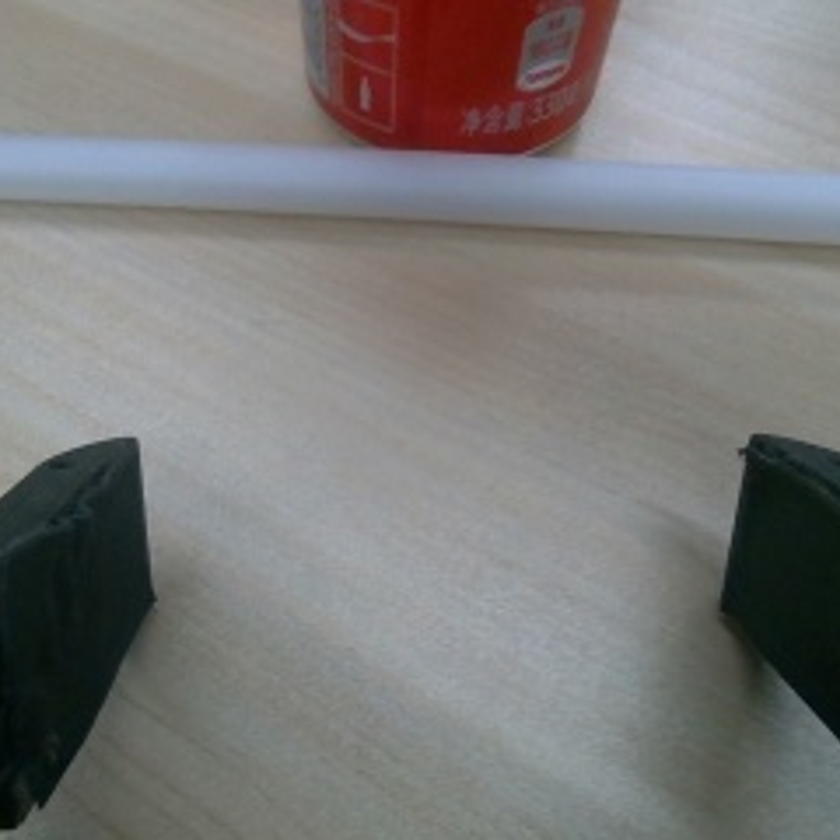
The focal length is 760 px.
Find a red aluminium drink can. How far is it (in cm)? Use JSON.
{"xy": [435, 75], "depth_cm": 12.4}
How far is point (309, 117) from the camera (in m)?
0.151
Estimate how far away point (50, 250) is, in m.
0.134
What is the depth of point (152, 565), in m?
0.105
